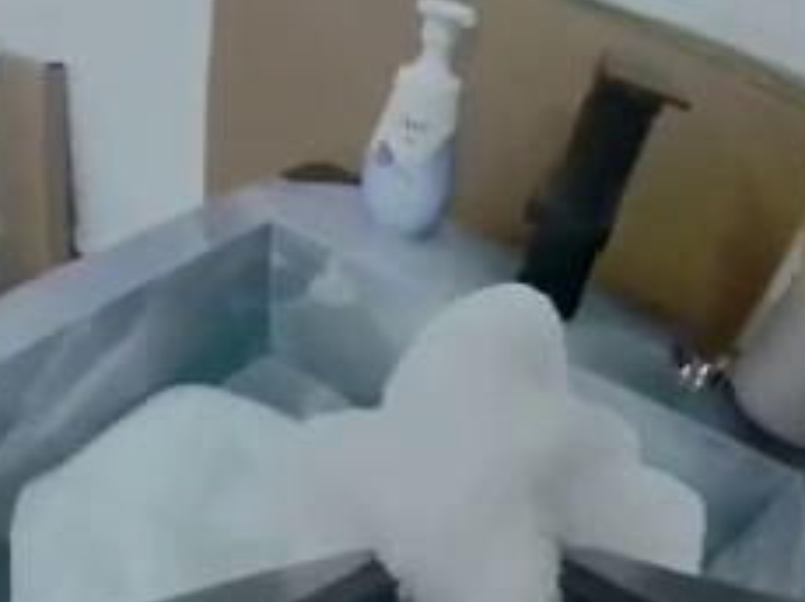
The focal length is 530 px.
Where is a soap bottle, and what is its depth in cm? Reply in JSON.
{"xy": [421, 127], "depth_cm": 36.1}
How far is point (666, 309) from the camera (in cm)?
42.4
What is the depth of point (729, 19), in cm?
34.6
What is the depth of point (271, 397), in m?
0.413
